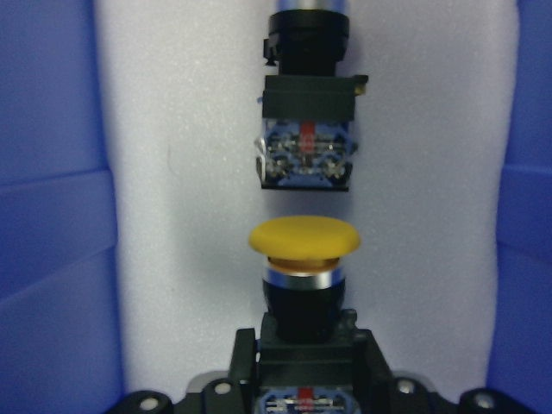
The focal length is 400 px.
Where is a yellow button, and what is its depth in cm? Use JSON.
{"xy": [294, 237], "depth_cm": 13.8}
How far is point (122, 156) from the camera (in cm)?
17.2
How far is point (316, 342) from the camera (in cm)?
13.7
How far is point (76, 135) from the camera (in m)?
0.15
